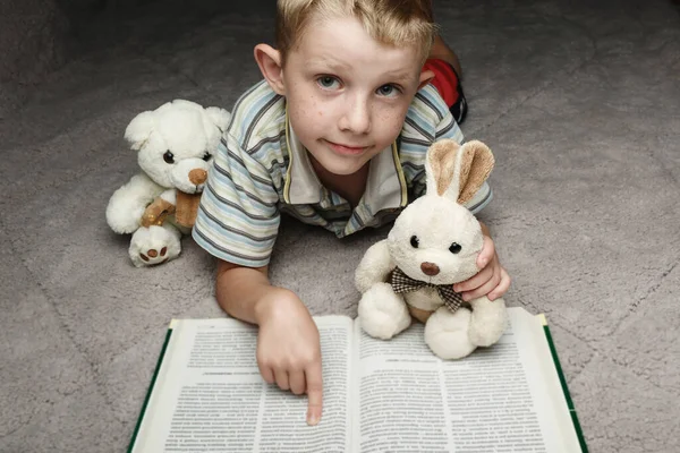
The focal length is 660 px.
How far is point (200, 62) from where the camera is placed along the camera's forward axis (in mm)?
1403

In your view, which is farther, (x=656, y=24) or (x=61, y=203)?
(x=656, y=24)

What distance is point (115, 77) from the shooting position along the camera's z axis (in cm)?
136

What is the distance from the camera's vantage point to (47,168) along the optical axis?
1.12 meters

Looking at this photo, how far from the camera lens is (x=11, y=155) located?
3.76 feet

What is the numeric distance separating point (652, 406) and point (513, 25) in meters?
1.00

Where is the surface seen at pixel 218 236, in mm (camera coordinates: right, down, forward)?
(-155, 12, 839)

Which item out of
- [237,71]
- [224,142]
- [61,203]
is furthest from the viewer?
[237,71]

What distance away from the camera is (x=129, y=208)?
93 centimetres

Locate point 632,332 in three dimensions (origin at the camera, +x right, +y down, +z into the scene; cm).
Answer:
(36, 13, 81)

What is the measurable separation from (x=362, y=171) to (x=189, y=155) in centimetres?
24

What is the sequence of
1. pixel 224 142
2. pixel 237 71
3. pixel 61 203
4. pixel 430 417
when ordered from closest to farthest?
1. pixel 430 417
2. pixel 224 142
3. pixel 61 203
4. pixel 237 71

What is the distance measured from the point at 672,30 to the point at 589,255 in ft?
2.65

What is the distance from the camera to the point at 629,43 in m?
1.41

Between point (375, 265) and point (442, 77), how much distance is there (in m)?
0.53

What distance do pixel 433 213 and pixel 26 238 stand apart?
65 cm

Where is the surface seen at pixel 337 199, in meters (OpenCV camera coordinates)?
(0.00, -0.04, 0.89)

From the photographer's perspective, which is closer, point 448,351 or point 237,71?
point 448,351

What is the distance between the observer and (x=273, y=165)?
83 centimetres

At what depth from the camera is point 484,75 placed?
132 centimetres

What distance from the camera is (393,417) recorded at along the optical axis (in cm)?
68

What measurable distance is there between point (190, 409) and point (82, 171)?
0.56 metres
